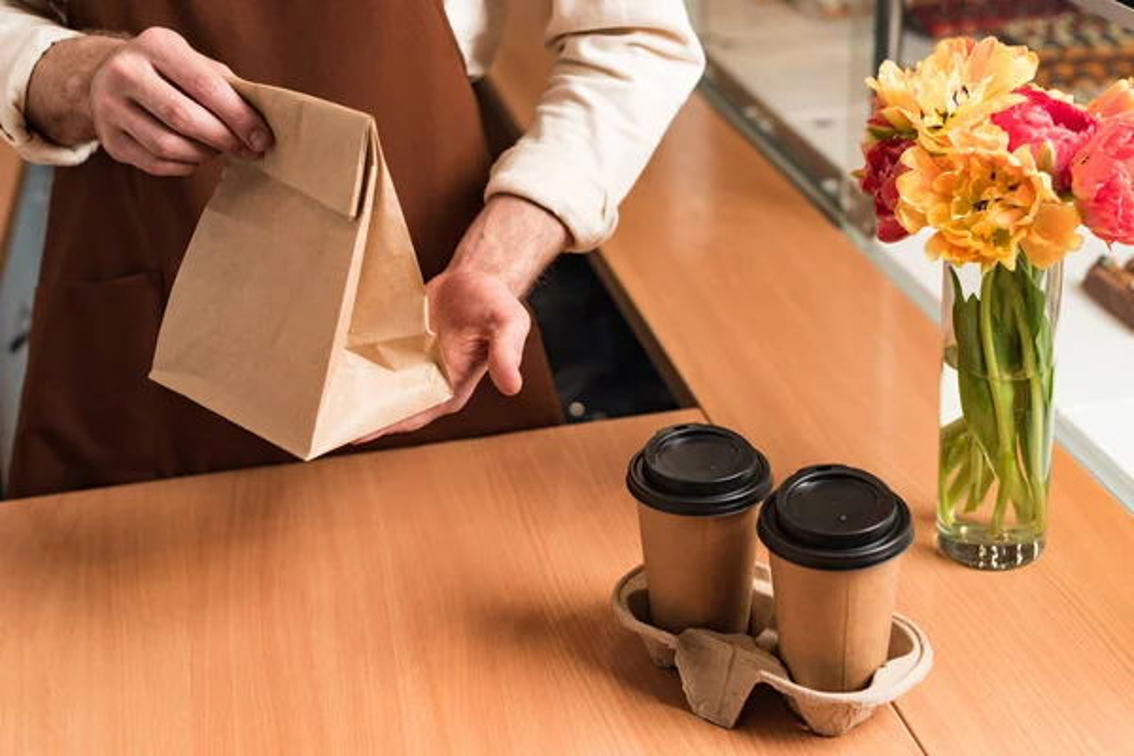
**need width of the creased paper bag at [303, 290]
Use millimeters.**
160

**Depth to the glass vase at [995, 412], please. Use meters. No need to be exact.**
1.57

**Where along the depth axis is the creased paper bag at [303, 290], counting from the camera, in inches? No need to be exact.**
59

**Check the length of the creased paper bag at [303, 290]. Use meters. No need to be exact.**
0.23

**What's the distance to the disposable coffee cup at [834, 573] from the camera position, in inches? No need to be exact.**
55

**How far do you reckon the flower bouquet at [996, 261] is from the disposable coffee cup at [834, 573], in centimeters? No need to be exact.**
24

